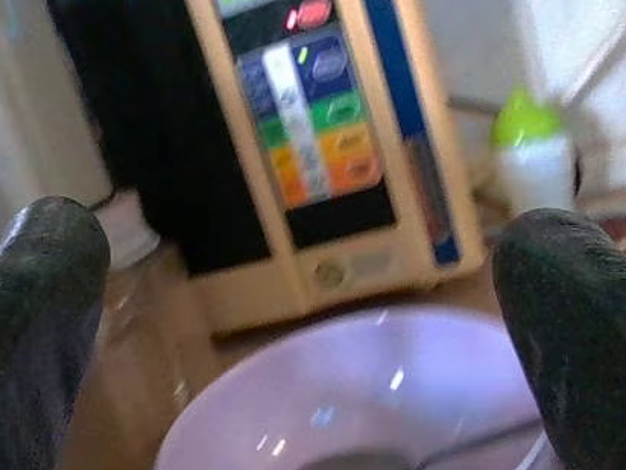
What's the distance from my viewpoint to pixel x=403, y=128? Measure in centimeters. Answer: 38.8
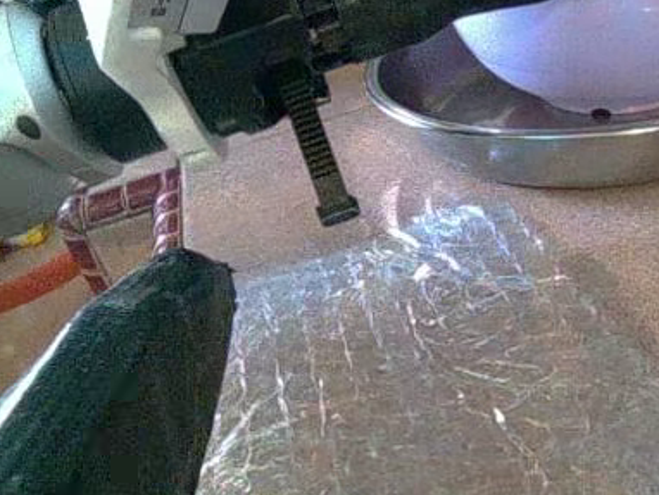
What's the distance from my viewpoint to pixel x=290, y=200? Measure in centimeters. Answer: 28.5
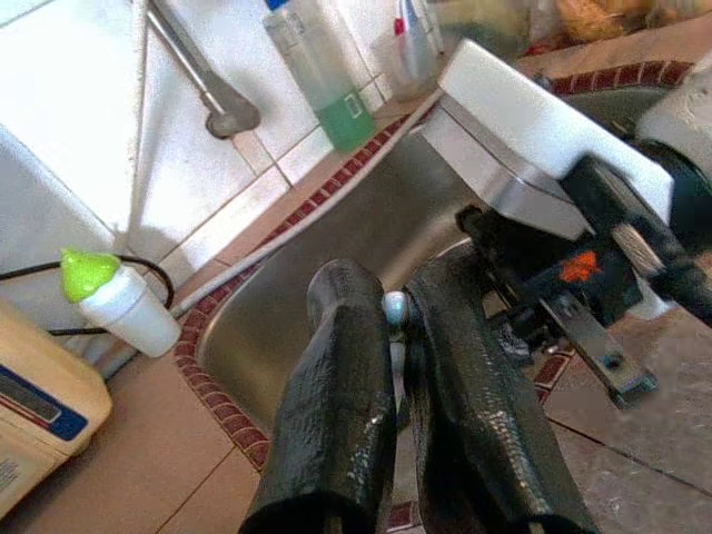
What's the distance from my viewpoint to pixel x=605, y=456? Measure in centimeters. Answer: 17.2
